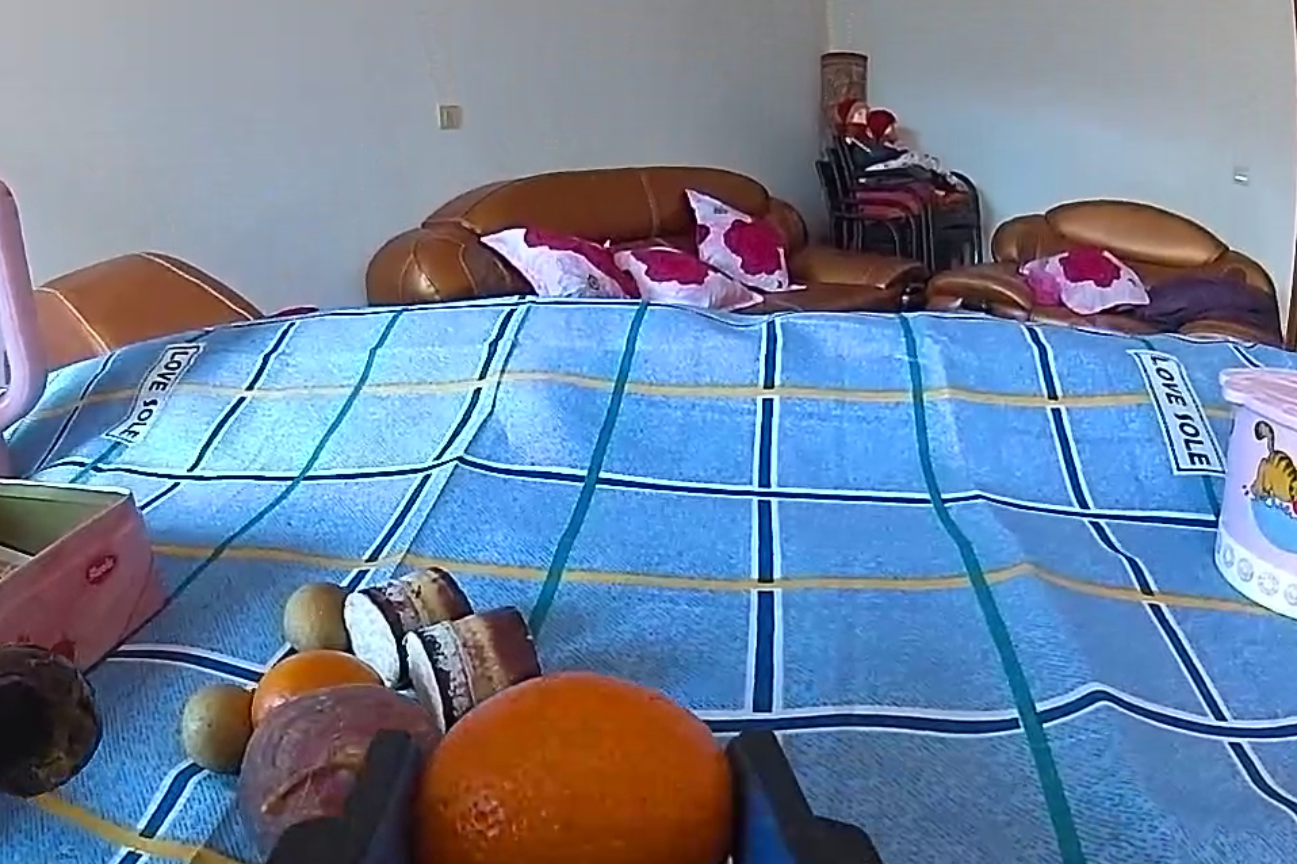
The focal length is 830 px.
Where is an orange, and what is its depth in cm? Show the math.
Position in the image: (576, 802)
Edge pixels: (416, 822), (731, 822)
Size in pixels = 731 - 416 = 315 px
Real size ≈ 4.0 cm
Depth = focal length × real size / size in pixels = 830 × 4.0 / 315 = 10.5 cm
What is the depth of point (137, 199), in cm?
204.3
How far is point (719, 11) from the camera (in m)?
3.342
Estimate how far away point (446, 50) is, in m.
2.559
